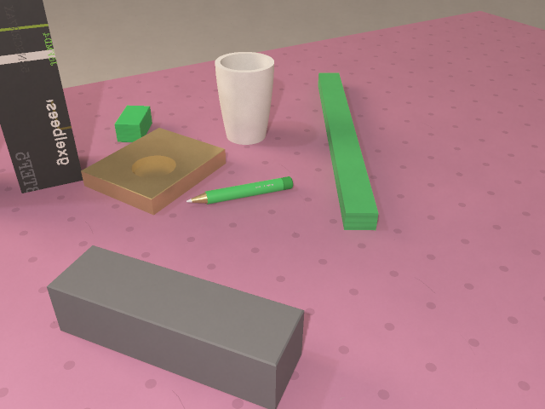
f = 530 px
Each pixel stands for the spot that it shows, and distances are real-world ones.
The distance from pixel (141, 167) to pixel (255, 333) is 23.1 cm.
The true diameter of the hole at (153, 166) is 3.6 cm.
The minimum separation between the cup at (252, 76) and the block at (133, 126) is 7.4 cm.
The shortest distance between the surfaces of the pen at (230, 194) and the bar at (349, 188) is 3.6 cm.
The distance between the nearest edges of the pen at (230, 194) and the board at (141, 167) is 1.4 cm.
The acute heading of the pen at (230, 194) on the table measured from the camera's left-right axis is 20°.
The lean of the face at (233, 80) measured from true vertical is 2°.
